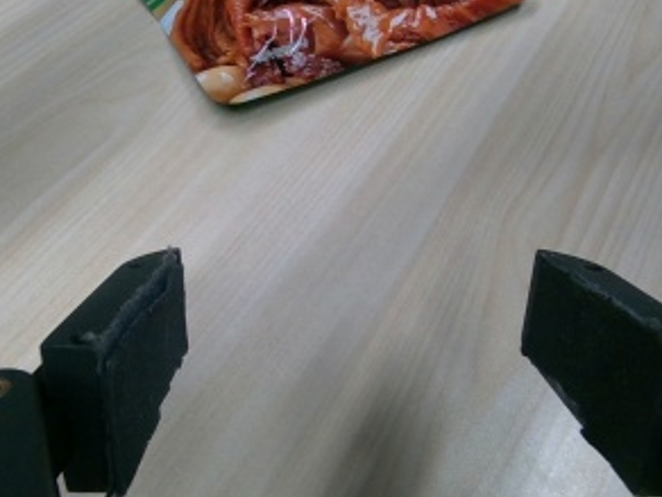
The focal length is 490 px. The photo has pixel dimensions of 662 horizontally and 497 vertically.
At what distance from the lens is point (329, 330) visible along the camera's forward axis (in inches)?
5.85

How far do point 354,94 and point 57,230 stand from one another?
12.3 cm

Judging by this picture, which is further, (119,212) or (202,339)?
(119,212)

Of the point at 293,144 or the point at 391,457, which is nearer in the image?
the point at 391,457

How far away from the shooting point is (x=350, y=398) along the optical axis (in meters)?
0.138

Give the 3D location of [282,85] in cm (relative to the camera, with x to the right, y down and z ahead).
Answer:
(-1.9, -6.4, 19.2)

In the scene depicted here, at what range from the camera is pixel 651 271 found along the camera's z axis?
0.161 meters

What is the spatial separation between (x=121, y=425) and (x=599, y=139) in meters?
0.190

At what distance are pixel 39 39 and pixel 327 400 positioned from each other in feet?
0.676

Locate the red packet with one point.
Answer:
(343, 23)

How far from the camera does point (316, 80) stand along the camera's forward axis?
0.204 meters

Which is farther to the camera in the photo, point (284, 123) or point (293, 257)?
point (284, 123)

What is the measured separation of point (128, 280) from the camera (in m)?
0.083

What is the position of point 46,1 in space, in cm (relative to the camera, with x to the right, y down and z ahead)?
(-13.9, -12.0, 23.3)

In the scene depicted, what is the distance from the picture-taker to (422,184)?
0.177 m

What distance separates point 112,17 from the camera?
0.741 ft

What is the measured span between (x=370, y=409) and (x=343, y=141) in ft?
0.325

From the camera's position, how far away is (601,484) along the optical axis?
128 millimetres
